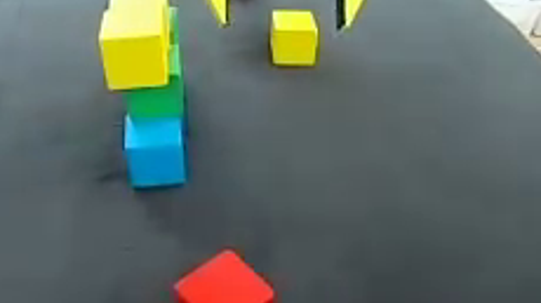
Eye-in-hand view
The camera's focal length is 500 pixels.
If a visual-servo error is the yellow cube seen at <135, 48>'s pixel position minus the red cube seen at <222, 299>'s, does the x part of that error point left or right?

left

Which piece, right or left, would the yellow cube seen at <135, 48> land in if the picture were sliced top to bottom at a point between the red cube seen at <222, 299> and the yellow cube seen at <135, 48>?

left

Relative to the green cube seen at <161, 102>, is steering to the right a move toward or away from it?

away from

